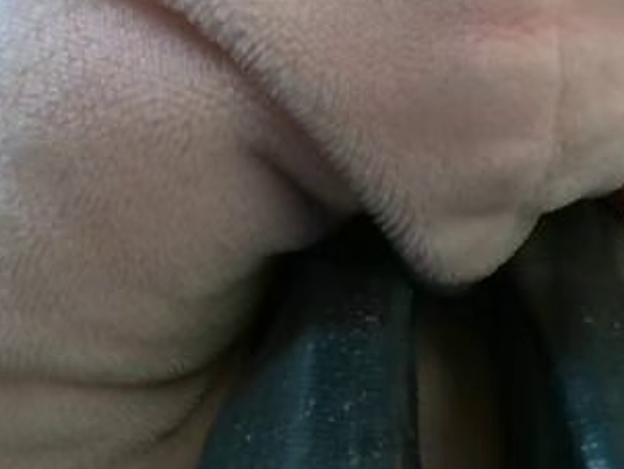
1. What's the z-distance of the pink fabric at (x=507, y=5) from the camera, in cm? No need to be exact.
7 centimeters
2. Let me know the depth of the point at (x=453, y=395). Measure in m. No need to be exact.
0.08 meters
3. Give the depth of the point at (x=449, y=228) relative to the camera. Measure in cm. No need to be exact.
7 centimeters
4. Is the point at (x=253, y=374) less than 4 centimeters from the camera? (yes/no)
No
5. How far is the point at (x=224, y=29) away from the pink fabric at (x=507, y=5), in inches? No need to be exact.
1 inch
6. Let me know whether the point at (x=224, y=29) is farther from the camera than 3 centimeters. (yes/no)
Yes
